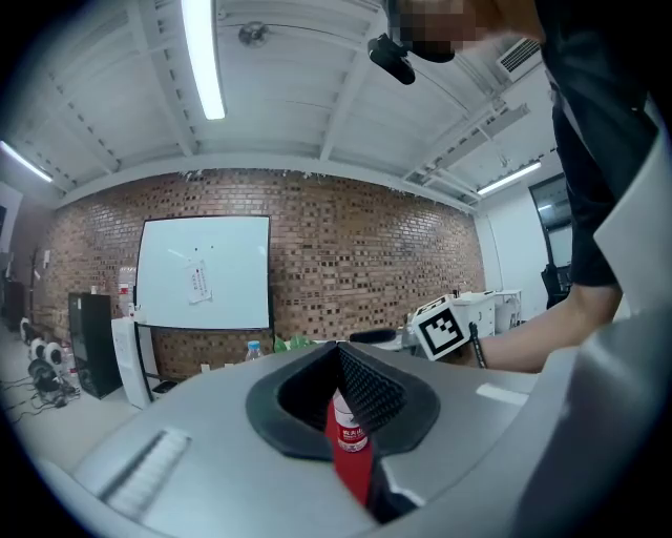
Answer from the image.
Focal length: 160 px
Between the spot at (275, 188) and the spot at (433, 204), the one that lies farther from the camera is the spot at (433, 204).
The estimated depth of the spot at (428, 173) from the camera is 200 centimeters.
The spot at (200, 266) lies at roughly 101 centimeters from the camera.
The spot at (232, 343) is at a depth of 126 centimeters.
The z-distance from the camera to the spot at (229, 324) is 102 centimeters.
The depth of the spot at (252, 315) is 109 centimeters.
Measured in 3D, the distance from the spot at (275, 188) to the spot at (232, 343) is 167 centimeters.
